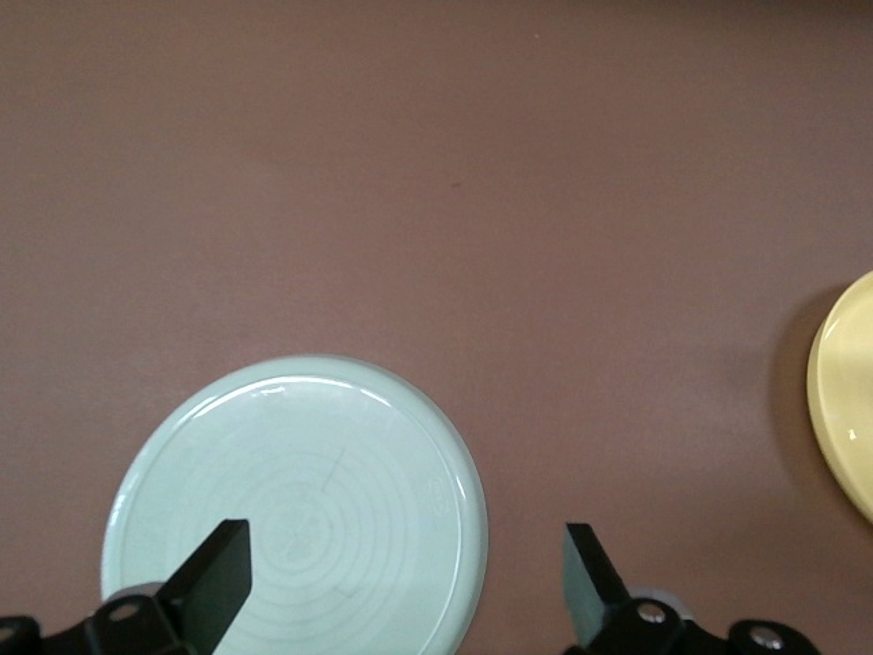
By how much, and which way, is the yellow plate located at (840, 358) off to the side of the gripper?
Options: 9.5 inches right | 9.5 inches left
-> 9.5 inches right
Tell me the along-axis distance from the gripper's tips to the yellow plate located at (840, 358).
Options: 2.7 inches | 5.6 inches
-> 5.6 inches
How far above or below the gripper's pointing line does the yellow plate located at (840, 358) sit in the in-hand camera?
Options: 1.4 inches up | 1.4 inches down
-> 1.4 inches up
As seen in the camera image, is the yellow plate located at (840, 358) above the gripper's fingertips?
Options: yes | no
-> yes
